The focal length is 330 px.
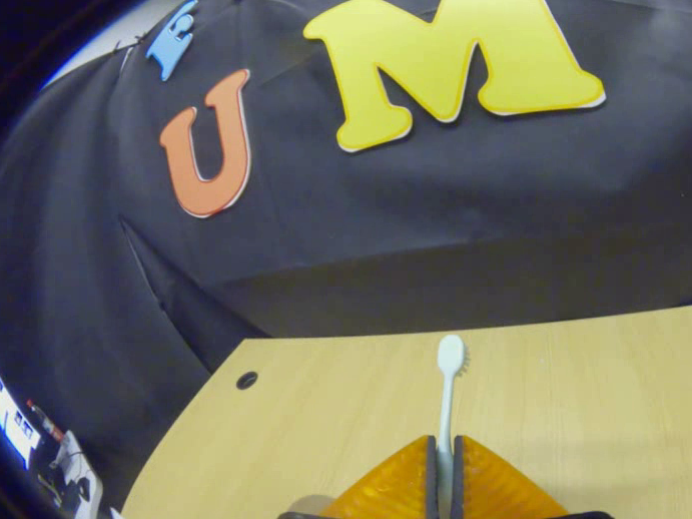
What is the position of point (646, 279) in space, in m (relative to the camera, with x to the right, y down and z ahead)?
(0.405, 0.014, 0.298)

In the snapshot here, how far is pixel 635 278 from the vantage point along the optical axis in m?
0.308

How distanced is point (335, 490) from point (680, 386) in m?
0.451

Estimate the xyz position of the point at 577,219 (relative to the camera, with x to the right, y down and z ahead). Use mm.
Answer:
(273, -66, 315)

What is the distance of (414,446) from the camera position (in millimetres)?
114

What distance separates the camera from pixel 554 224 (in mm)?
334

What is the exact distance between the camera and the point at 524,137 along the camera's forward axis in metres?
0.307

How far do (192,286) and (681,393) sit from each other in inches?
38.19

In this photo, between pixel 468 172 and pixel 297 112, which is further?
pixel 297 112

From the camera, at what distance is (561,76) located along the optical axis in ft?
0.810

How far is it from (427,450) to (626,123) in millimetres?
400

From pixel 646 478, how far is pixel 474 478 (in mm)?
269

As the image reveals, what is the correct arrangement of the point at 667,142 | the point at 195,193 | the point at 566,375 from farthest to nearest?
the point at 195,193, the point at 566,375, the point at 667,142

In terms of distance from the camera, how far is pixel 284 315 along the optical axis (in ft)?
2.145

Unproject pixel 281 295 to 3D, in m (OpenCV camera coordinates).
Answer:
(-0.127, 0.074, 0.620)

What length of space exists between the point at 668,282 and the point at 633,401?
0.215 meters

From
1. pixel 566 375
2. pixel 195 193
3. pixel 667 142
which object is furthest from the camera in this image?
pixel 195 193

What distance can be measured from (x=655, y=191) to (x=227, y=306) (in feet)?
2.738

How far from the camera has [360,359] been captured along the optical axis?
0.531 metres

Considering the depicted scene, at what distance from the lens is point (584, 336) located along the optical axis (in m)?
0.357

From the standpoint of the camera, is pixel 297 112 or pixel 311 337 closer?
pixel 297 112

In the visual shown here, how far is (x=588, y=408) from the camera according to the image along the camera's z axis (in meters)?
0.248

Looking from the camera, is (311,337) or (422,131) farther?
(311,337)
